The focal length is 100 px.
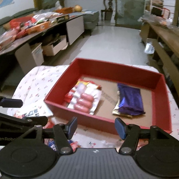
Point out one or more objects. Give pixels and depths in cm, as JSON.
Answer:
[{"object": "white packet", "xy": [37, 108], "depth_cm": 27.1}, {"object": "red box", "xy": [92, 122], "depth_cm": 20.9}, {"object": "long cluttered counter", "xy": [25, 31], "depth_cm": 56.7}, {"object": "purple wrapper", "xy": [130, 101], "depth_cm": 25.2}, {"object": "sausage pack", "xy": [85, 101], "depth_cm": 26.4}]

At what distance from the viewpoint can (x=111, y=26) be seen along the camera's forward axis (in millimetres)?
2047

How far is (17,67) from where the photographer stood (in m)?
0.474

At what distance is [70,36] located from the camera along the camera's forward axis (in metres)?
1.033

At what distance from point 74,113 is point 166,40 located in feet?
1.813

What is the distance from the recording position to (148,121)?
0.234 metres

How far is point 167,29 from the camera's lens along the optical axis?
0.619 meters

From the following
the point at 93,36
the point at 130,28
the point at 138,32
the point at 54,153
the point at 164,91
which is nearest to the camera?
the point at 54,153

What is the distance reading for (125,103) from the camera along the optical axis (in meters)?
0.246

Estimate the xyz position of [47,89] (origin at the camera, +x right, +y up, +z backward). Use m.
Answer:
(-0.146, 0.000, -0.341)

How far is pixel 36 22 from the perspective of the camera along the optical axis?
0.789 m

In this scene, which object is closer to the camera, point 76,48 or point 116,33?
point 76,48

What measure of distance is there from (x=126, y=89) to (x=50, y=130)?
0.812 ft

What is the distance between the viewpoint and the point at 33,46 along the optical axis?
0.665 meters

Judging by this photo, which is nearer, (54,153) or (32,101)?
(54,153)

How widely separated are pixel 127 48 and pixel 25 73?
1131 millimetres

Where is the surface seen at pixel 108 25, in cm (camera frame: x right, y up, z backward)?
(42.0, 154.3, -212.0)

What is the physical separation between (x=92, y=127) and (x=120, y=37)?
1.614 meters
